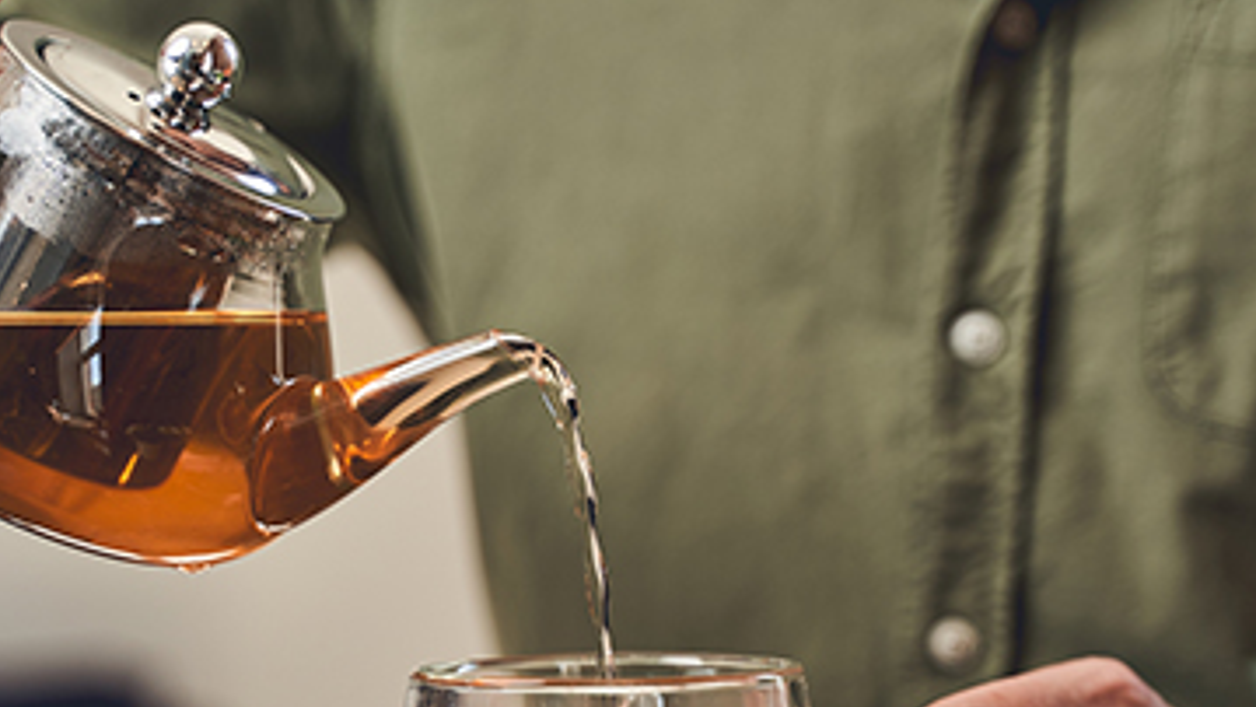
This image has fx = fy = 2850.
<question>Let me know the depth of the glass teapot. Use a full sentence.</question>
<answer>Along the camera's viewing axis, the glass teapot is 22.1 inches out.</answer>
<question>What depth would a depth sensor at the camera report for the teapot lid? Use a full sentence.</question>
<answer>Looking through the camera, the teapot lid is about 22.5 inches away.</answer>
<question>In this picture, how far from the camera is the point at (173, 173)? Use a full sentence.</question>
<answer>The estimated depth of the point at (173, 173) from the camera is 22.2 inches.</answer>
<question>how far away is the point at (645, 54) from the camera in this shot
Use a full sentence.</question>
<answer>The point at (645, 54) lies at roughly 33.8 inches from the camera.</answer>
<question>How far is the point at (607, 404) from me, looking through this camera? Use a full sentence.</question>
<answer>The point at (607, 404) appears at a camera distance of 34.0 inches.</answer>
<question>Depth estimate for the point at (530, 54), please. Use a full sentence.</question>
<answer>The point at (530, 54) appears at a camera distance of 34.3 inches.</answer>
